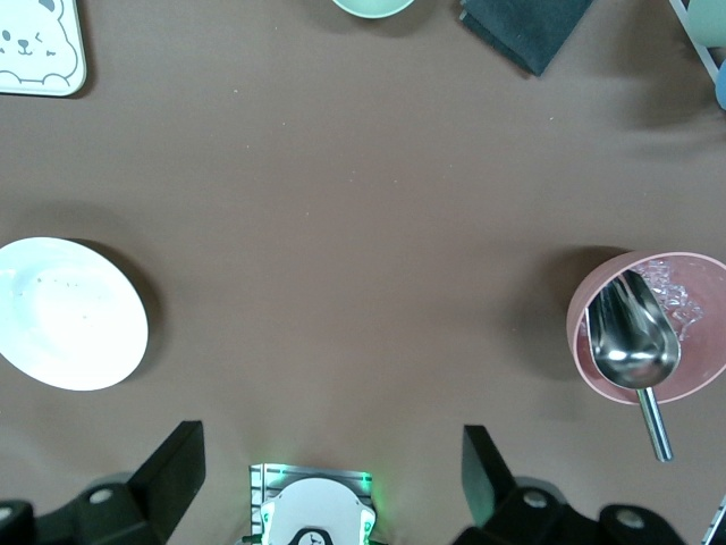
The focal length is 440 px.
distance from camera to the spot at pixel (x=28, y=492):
74.1 cm
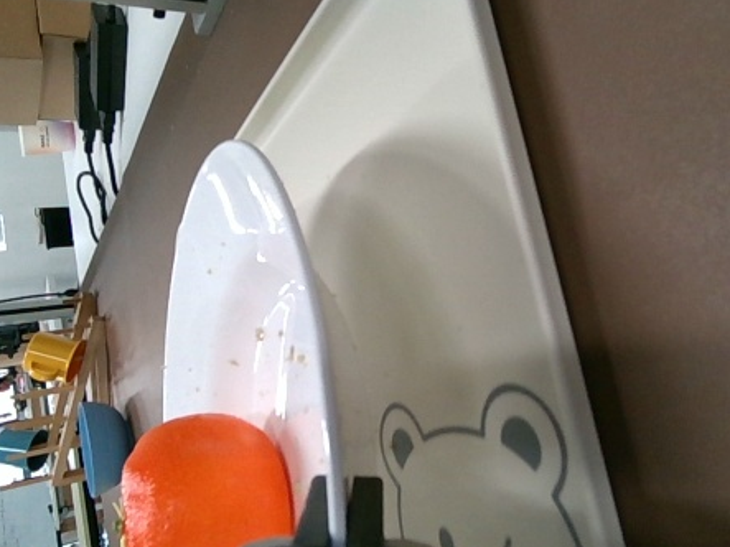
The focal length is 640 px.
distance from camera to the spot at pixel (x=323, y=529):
13.2 cm
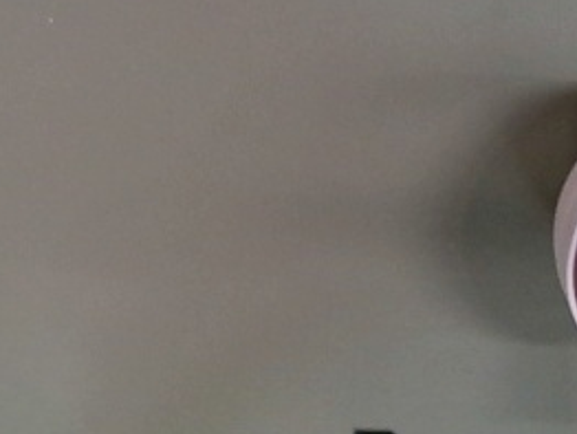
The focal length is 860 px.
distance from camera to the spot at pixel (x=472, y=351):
68.6 cm
